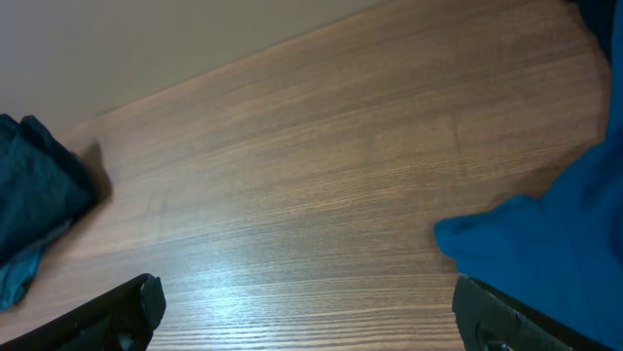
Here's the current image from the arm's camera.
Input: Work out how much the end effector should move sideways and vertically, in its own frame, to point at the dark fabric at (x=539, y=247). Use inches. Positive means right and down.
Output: (7.7, 3.7)
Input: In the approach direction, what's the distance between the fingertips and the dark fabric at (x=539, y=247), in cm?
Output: 14.5
